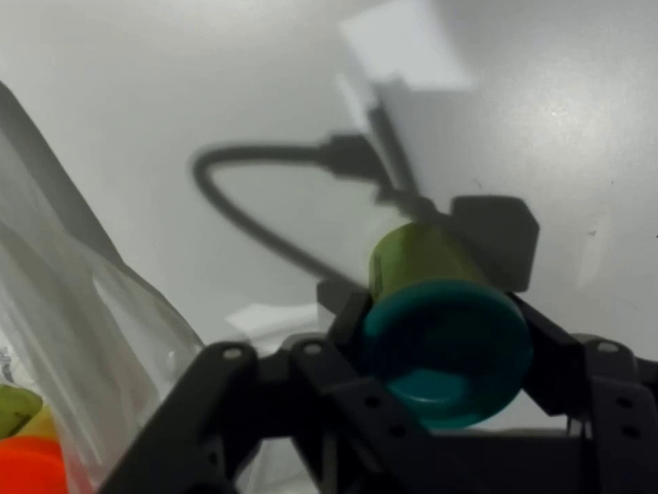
the point at <474, 313> camera distance: 13.7 cm
distance between the point at <618, 261> and the point at <566, 136>: 5.3 cm
the point at <72, 353> range from camera: 17.4 cm
depth to the point at <618, 261>: 18.4 cm
camera-to-point at <566, 136> distance: 16.8 cm
Distance (the point at <72, 353>, the point at <88, 411>): 2.1 cm
the point at <182, 206> ↔ the point at <474, 313> distance: 11.4 cm
